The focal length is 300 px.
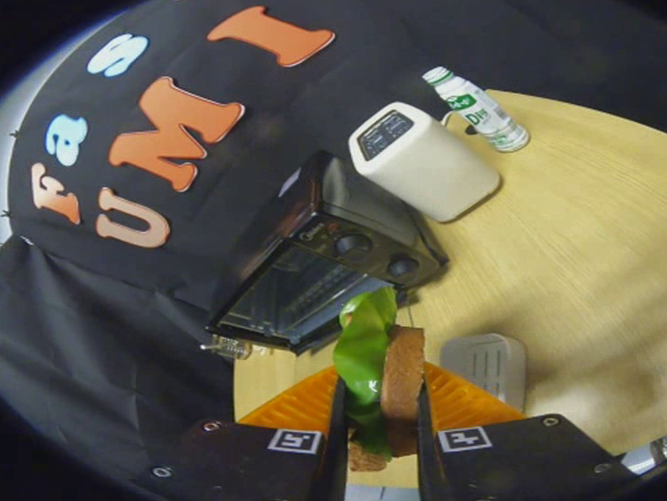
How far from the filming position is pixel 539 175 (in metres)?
0.30

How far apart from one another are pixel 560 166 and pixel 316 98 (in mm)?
533

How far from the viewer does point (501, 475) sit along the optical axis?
0.141 ft

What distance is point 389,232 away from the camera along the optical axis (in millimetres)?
305

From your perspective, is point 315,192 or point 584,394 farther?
point 315,192

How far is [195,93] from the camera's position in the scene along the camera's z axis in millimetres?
558

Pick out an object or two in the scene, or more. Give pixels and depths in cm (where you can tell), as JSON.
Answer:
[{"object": "orange tray", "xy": [470, 398], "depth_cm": 9.3}, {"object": "toaster oven", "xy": [327, 258]}, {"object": "counter", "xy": [613, 268], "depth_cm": 18.3}, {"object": "sandwich", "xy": [386, 369], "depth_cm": 11.3}]

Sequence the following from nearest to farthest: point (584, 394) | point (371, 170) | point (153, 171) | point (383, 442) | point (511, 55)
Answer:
point (383, 442)
point (584, 394)
point (371, 170)
point (511, 55)
point (153, 171)

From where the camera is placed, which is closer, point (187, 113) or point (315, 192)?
point (315, 192)

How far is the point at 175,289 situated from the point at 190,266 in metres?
0.20

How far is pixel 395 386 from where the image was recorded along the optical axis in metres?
0.11

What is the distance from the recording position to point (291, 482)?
0.05 meters

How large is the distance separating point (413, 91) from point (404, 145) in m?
0.42

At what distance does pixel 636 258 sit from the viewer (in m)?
0.16

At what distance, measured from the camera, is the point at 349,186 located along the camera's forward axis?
1.138ft

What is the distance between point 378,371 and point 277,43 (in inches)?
27.05

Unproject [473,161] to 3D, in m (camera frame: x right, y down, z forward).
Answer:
(0.164, -0.126, 0.323)

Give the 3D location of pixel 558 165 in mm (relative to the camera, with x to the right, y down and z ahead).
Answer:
(267, -125, 281)
